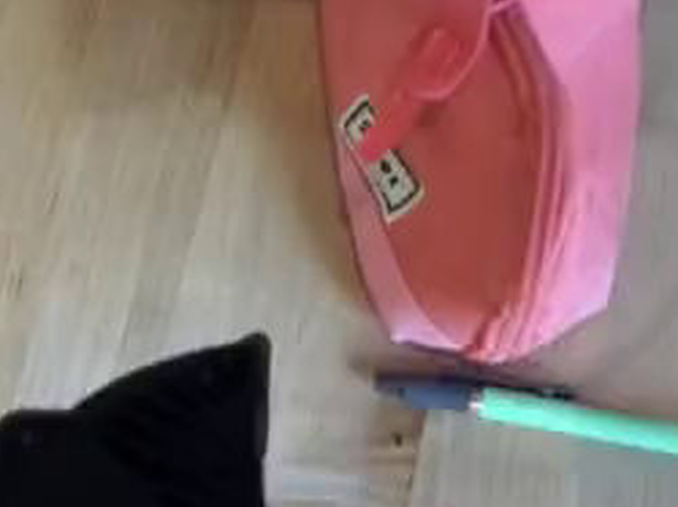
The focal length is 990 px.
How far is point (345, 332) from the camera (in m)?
0.333
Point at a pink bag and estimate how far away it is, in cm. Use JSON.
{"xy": [478, 52], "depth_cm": 27.0}
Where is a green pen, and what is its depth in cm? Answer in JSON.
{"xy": [519, 408], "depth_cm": 31.7}
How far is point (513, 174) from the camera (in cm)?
27.8
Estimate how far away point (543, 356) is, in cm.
32.8
